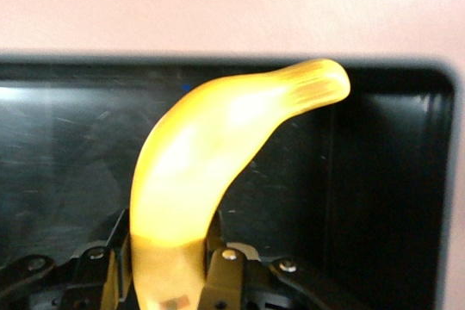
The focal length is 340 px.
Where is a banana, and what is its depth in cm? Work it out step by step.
Pixel: (207, 164)
Endpoints: (134, 281), (279, 69)
Span in the image = sqrt((279 - 134)^2 + (281 - 69)^2) = 257 px
Real span ≈ 10.4 cm
Distance = focal length * real span / span in the image = 340 * 10.4 / 257 = 13.8 cm
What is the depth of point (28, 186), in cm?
23.4
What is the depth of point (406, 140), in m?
0.197
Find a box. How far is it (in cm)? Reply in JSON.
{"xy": [17, 164], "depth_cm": 23.2}
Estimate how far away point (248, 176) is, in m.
0.229
